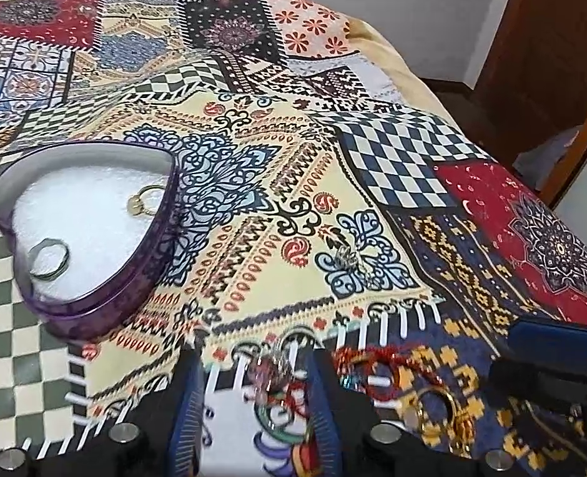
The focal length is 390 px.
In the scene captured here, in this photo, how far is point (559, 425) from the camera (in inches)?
4.81

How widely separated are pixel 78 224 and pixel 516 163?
1721mm

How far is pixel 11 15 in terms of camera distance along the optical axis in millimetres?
399

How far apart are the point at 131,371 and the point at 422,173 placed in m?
0.235

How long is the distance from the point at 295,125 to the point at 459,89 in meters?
2.183

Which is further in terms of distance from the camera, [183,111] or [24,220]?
[183,111]

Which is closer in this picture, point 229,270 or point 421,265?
point 229,270

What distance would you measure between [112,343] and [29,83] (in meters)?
0.384

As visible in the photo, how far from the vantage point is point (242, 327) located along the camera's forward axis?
0.138 m

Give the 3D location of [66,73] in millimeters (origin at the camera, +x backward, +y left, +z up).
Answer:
(-388, 277, 213)

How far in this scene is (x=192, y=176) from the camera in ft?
0.742

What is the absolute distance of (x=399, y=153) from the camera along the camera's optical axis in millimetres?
278

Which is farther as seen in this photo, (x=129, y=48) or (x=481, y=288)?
(x=129, y=48)

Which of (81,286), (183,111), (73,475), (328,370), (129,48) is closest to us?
(73,475)

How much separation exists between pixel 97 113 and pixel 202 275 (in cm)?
20.8

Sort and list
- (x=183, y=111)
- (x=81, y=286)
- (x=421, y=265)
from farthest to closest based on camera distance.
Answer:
(x=183, y=111) > (x=421, y=265) > (x=81, y=286)

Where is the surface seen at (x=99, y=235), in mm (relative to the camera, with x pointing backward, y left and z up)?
(-160, 88, 2)

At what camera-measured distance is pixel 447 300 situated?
17.1 cm

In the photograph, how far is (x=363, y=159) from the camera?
0.245 m

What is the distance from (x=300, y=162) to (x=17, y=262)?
153 mm

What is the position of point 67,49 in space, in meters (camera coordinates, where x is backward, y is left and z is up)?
(-0.415, 0.302, 0.270)

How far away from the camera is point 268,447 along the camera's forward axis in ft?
0.359

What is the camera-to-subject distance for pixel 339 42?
574 mm
